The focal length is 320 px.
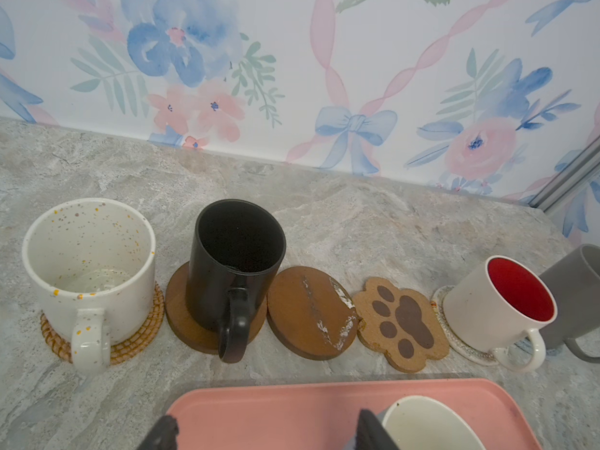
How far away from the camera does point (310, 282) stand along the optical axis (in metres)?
0.392

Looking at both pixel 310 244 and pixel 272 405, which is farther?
pixel 310 244

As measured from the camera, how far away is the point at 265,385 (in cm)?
30.4

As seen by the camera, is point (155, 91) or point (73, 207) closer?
point (73, 207)

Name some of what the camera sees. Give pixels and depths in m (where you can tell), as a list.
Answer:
- brown round coaster (308,313): 0.362 m
- black cup (235,258)
- rattan coaster (132,344): 0.277 m
- red-lined cup (496,308): 0.383 m
- speckled cream cup (90,258): 0.284 m
- paw coaster (402,323): 0.409 m

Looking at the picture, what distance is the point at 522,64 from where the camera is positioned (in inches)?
22.54

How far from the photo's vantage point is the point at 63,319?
21.0cm

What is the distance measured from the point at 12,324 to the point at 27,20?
0.346 m

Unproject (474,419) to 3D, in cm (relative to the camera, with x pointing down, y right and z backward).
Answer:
(19.2, 18.1, -35.6)

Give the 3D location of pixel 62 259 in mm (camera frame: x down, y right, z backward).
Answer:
(27, -206, -257)

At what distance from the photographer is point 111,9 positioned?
38.7 cm

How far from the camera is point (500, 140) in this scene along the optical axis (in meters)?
0.668

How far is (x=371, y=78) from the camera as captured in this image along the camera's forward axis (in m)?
0.527

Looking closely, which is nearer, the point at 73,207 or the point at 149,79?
the point at 73,207

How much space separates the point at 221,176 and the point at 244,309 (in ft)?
0.899

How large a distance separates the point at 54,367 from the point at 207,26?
40.6 cm

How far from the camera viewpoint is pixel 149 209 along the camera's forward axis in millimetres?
391

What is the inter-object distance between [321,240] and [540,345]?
0.261m
